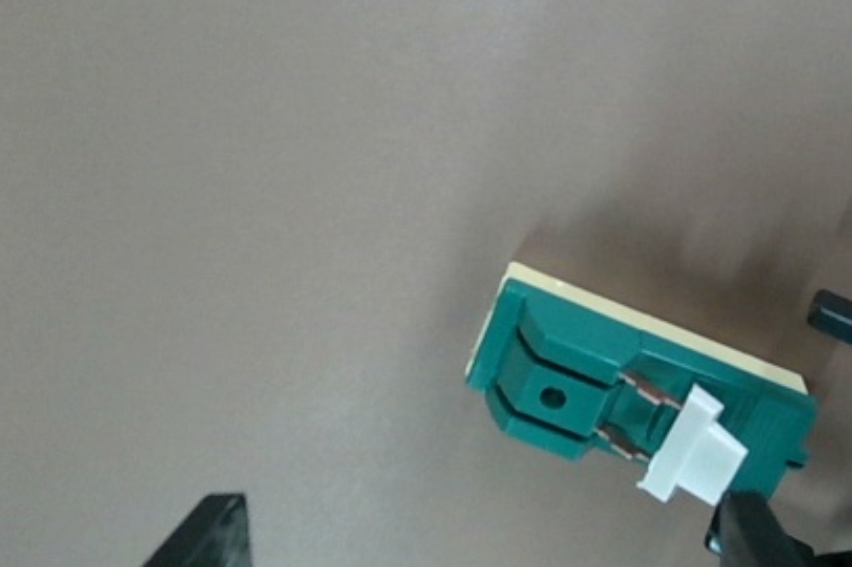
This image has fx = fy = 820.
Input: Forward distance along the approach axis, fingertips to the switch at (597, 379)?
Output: The switch at (597, 379) is 10.0 cm ahead.
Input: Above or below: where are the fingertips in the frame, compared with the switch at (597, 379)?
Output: In the frame, the fingertips are below the switch at (597, 379).
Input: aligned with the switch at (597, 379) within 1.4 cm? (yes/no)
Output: No
